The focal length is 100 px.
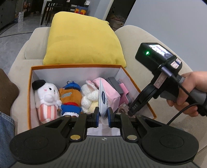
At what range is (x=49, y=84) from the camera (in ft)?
0.743

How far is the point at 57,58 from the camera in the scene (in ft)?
1.251

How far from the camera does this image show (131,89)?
0.966ft

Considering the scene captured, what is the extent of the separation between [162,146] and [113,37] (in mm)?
558

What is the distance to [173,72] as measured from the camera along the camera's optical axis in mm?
134

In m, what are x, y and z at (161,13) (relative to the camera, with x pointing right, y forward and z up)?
(0.467, 0.526, 0.596)

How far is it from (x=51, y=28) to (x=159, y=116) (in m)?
0.670

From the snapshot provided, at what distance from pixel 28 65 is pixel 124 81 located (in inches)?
17.15

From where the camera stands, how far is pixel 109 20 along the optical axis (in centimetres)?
255.2

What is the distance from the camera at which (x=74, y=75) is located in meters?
0.277

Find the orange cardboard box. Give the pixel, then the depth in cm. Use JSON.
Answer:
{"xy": [29, 98], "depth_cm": 15.1}

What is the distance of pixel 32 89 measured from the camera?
0.191 m

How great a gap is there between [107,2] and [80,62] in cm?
172.9

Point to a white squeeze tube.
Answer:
[103,99]

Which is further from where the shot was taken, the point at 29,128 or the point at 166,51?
the point at 166,51

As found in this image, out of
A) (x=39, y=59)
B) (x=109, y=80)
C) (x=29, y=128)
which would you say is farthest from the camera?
(x=39, y=59)

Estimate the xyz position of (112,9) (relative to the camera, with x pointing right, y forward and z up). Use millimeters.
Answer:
(283, 2643, 2664)

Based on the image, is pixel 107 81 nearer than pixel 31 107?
No

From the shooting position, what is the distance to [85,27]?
17.28 inches
